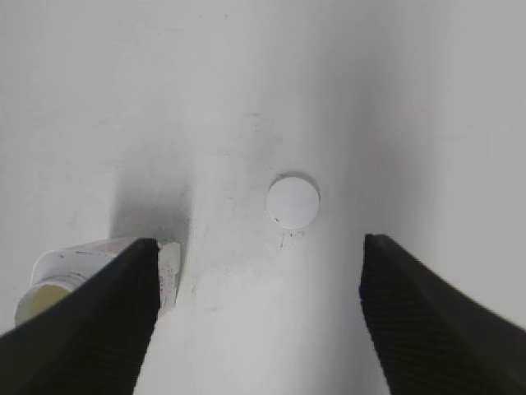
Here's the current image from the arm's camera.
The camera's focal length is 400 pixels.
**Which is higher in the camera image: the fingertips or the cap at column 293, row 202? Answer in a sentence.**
The cap at column 293, row 202 is higher in the camera image.

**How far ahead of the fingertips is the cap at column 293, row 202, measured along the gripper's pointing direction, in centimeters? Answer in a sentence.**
Looking down the gripper's axis, the fingertips are behind the cap at column 293, row 202 by 16.4 centimeters.

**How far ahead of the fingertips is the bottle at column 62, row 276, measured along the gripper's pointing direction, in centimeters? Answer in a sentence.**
Looking down the gripper's axis, the fingertips are behind the bottle at column 62, row 276 by 6.9 centimeters.

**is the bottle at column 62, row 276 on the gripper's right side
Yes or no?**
no

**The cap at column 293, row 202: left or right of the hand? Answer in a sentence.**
With the gripper as reference, the cap at column 293, row 202 sits to the right.

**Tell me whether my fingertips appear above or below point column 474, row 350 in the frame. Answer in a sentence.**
The fingertips appear above point column 474, row 350 in the frame.

